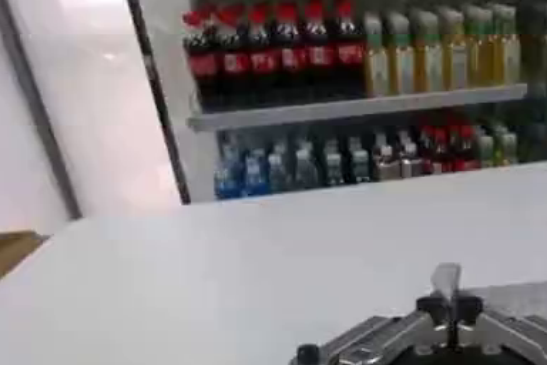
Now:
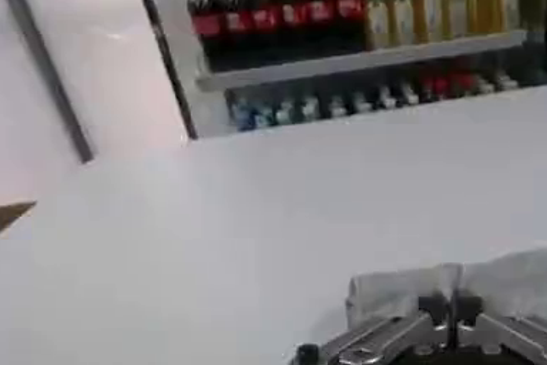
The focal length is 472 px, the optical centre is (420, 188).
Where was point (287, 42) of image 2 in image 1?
[284, 85]
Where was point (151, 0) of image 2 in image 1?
[146, 35]
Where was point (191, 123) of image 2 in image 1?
[179, 163]
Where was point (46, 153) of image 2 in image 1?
[22, 182]
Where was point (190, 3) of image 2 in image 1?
[186, 42]
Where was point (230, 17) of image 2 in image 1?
[227, 58]
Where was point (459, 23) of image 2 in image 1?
[460, 74]
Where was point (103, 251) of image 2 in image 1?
[65, 360]
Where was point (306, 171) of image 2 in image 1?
[306, 257]
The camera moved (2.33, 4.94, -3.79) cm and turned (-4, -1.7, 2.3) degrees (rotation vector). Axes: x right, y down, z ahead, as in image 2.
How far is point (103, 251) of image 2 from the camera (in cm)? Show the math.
In image 1: (65, 360)
Lens distortion: small
Without the rotation = (65, 360) rotated by (4, 1.7, -2.3) degrees = (100, 333)
Disparity in y = 333 - 251 = 82 px
Pixels from centre = 333 - 188 = 145 px
Depth = (focal length * move down - pixels from centre * move ahead) / disparity = (472 * 4.94 - 145 * (-3.79)) / 82 = (2331.68 - (-549.55)) / 82 = 2881.23 / 82 = 35.1 cm
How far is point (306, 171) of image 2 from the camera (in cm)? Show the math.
In image 1: (306, 257)
Lens distortion: small
Without the rotation = (306, 257) rotated by (4, 1.7, -2.3) degrees = (324, 227)
Disparity in y = 227 - 171 = 56 px
Pixels from centre = 227 - 188 = 39 px
Depth = (focal length * move down - pixels from centre * move ahead) / disparity = (472 * 4.94 - 39 * (-3.79)) / 56 = (2331.68 - (-147.81)) / 56 = 2479.49 / 56 = 44.3 cm
